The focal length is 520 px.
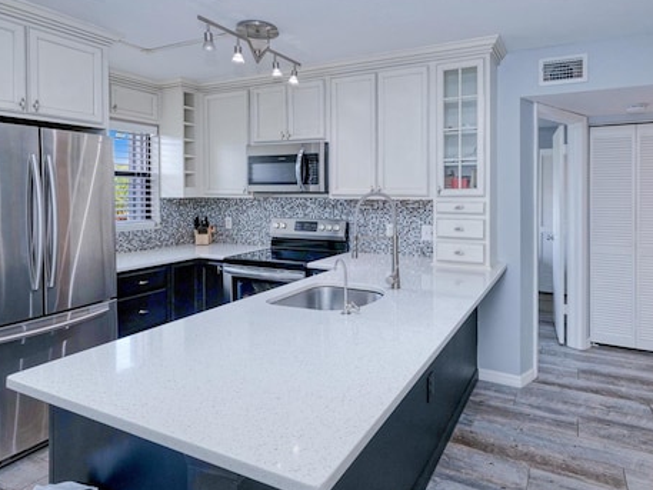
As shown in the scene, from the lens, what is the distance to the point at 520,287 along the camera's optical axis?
367 centimetres

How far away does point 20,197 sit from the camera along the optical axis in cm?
257

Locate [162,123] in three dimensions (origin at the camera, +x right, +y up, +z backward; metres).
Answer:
(-1.42, 1.05, -4.48)

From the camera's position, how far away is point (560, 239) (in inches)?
190

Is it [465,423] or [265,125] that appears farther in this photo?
[265,125]

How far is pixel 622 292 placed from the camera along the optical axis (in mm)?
4565

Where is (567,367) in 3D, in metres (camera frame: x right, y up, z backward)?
(1.95, -1.00, -4.16)

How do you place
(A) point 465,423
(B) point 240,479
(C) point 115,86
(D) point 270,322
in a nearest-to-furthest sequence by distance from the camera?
(B) point 240,479 < (D) point 270,322 < (A) point 465,423 < (C) point 115,86

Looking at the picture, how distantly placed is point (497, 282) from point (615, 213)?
170 centimetres

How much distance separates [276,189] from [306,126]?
1.81 feet

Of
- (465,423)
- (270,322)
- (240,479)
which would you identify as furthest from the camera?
(465,423)

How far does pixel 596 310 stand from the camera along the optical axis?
4703 mm

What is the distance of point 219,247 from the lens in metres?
4.66

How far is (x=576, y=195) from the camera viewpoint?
4547mm

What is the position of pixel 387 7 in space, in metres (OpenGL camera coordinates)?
(0.33, 1.26, -2.78)

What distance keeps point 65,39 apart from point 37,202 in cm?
96

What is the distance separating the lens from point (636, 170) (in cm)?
444

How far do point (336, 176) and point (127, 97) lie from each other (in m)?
1.79

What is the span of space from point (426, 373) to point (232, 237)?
303cm

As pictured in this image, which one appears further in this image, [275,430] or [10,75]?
[10,75]

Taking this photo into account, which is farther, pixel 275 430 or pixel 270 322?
pixel 270 322

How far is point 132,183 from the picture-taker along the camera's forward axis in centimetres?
442

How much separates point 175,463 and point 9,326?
175cm
